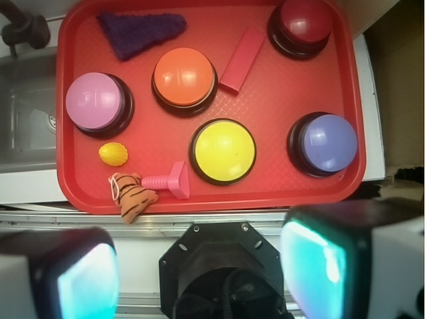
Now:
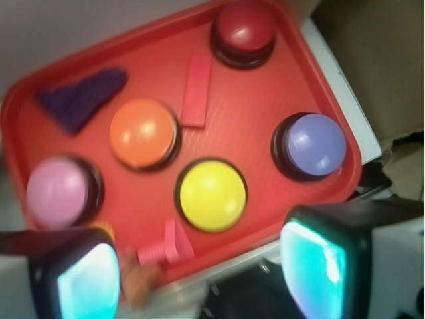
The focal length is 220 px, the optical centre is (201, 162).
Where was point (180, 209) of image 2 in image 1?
[191, 154]
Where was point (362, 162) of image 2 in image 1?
[364, 177]
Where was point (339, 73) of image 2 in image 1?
[373, 93]
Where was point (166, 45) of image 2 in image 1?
[229, 12]
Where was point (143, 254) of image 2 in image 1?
[146, 180]
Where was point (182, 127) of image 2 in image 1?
[218, 86]
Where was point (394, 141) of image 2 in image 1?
[399, 170]
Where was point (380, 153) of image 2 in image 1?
[382, 177]
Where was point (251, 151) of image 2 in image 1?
[270, 130]
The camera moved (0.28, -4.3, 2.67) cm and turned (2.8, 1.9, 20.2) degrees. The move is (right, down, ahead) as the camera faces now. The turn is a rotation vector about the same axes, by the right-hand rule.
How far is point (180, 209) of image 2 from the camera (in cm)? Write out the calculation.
Match in image 1: (191, 154)
Lens distortion: small
Corrected for the turn = (191, 154) rotated by (-2.8, -1.9, -20.2) degrees = (184, 170)
Parallax in y = 170 - 209 = -39 px
Pixels from centre = 170 - 162 = 8 px
Depth = (focal length * move down - pixels from centre * move ahead) / parallax = (220 * (-4.3) - 8 * 2.67) / (-39) = (-946 - 21.36) / (-39) = -967.36 / (-39) = 24.8 cm
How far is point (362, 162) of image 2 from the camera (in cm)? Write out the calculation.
Match in image 1: (364, 177)
Lens distortion: too large to triangulate
Depth ≈ 28.3 cm
